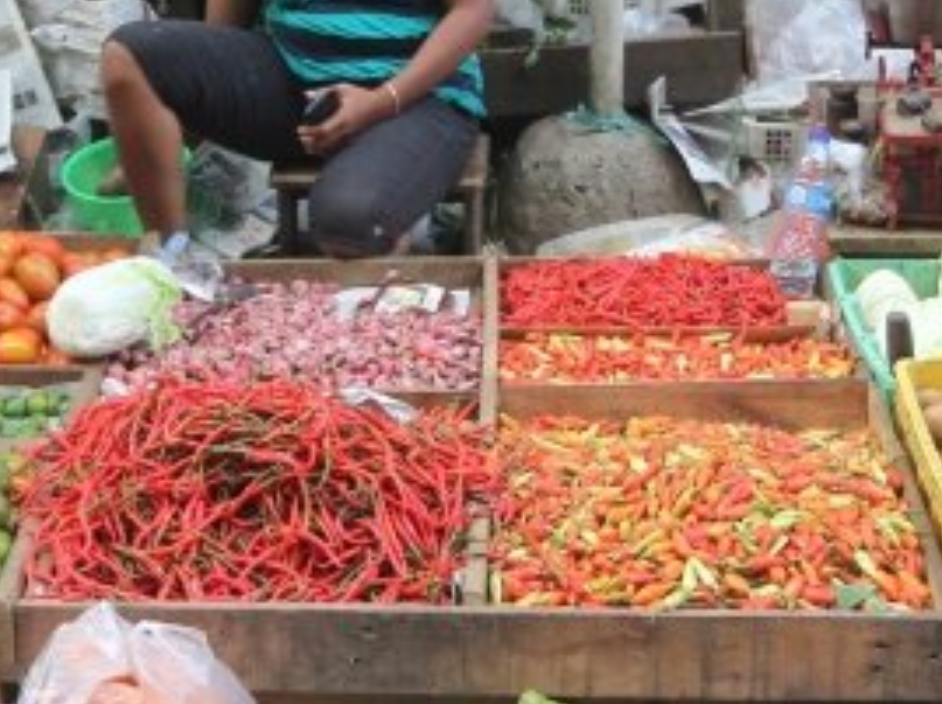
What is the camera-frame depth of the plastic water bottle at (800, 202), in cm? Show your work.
Opposite edges: (830, 137), (784, 294)
Real span across the view ≈ 37.9 cm
Span in the image = √((830 - 784)² + (294 - 137)²) = 164 px
Focal length ≈ 2310 px
Distance from the camera = focal length × real span / span in the image = 2310 × 37.9 / 164 = 533.8 cm
